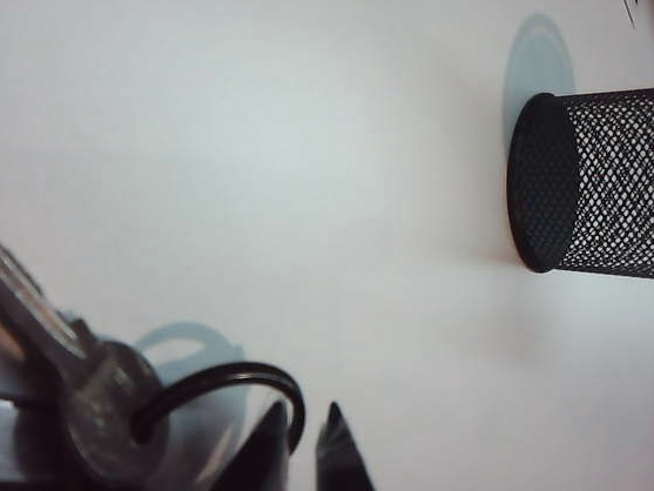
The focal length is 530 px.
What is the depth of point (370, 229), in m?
0.15
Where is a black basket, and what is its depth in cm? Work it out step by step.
Pixel: (617, 173)
Edges: (614, 93), (614, 274)
Apparent span = 274 - 93 = 181 px
True span ≈ 7.9 cm
Distance from the camera = focal length × true span / apparent span = 530 × 7.9 / 181 = 23.1 cm
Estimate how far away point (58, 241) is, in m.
0.09
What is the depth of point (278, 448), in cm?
8.5
